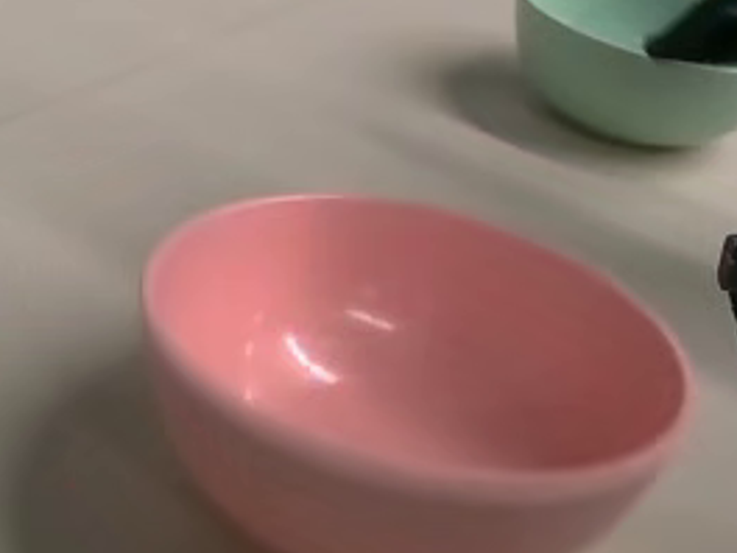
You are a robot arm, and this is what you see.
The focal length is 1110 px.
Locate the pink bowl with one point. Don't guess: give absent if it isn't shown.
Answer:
<420, 381>
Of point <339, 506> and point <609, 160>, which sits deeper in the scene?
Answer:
Point <609, 160>
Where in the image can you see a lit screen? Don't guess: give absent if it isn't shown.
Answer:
absent
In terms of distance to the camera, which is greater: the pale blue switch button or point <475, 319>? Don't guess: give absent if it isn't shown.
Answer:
absent
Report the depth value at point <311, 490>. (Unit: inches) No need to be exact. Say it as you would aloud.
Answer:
Nine inches
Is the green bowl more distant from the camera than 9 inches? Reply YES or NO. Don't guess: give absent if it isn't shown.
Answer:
YES
